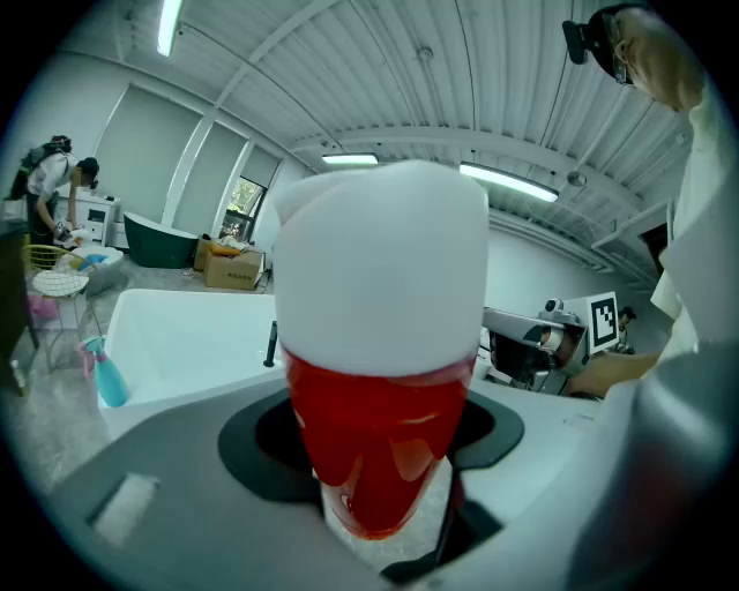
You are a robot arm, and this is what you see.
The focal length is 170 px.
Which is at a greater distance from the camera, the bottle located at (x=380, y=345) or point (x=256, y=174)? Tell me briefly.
Farther: point (x=256, y=174)

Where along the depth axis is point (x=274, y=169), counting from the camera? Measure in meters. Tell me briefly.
About 3.01 m from the camera.

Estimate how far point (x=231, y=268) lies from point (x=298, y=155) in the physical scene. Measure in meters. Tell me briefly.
The distance is about 2.77 m.

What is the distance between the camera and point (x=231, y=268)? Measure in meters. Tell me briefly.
The camera is 2.07 m from point (x=231, y=268).

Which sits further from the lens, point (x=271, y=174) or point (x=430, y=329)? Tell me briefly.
Point (x=271, y=174) is the farther one.

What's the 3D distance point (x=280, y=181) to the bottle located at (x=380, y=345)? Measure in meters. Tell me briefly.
Somewhere around 4.44 m.

